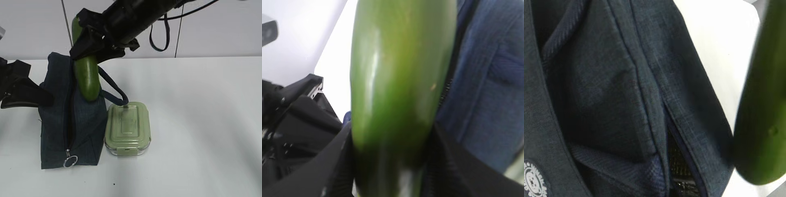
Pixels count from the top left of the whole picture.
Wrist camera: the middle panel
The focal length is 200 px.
Q: Give me the range from the camera to the cucumber at (401, 94). (Unit: m) Number only.
A: 0.080
Q: Which one is farther, camera-wise: the surface at (375, 13) or the surface at (320, 133)?
A: surface at (320, 133)
Q: Estimate the camera's range to the surface at (332, 183). (Unit: m) Number only.
A: 0.063
Q: Estimate depth: the surface at (372, 157). (Unit: m) Number only.
A: 0.091
Q: Is the separation between the surface at (277, 152) and the camera under 0.4 m? (Y/N)
A: Y
Q: How far does the camera sit from the surface at (327, 29)? (Unit: m) Number only.
A: 0.661
